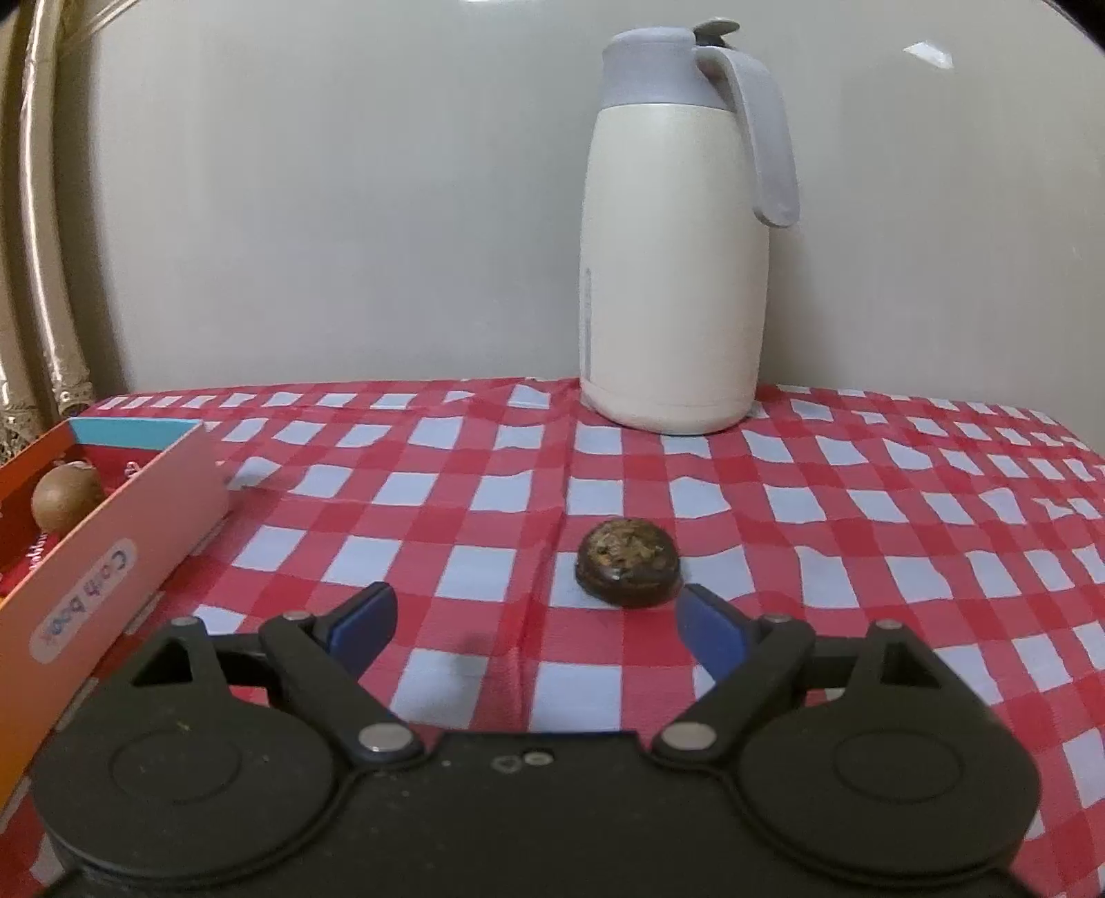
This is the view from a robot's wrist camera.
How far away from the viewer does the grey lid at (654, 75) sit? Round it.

In camera coordinates, the grey lid at (654, 75) has a depth of 23 cm.

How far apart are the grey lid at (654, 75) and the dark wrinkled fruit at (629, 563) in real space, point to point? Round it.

The Euclidean distance from the grey lid at (654, 75) to the dark wrinkled fruit at (629, 563) measures 27 cm.

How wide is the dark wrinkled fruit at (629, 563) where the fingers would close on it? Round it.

The dark wrinkled fruit at (629, 563) is roughly 4 cm across.

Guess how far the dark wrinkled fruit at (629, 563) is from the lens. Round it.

In this image, the depth of the dark wrinkled fruit at (629, 563) is roughly 19 cm.

